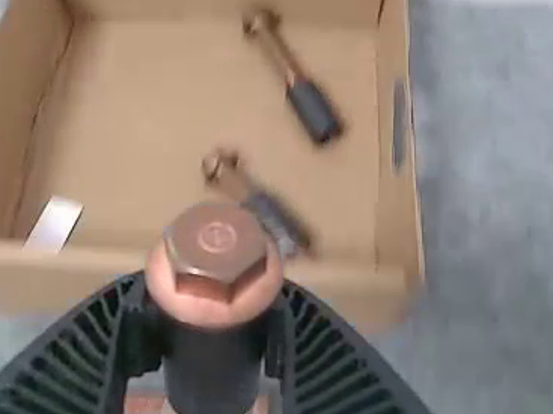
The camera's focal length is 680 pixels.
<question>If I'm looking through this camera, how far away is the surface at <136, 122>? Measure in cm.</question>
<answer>The camera is 36.5 cm from the surface at <136, 122>.</answer>
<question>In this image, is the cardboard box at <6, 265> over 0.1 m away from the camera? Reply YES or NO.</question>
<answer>YES.</answer>
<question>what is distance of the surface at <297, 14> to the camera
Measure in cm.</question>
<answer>About 38.2 cm.</answer>
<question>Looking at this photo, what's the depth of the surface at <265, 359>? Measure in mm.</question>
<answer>Roughly 125 mm.</answer>
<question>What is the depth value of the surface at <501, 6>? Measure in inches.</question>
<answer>The depth is 16.1 in.</answer>
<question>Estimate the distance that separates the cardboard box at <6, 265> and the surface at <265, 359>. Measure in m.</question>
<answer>About 0.172 m apart.</answer>
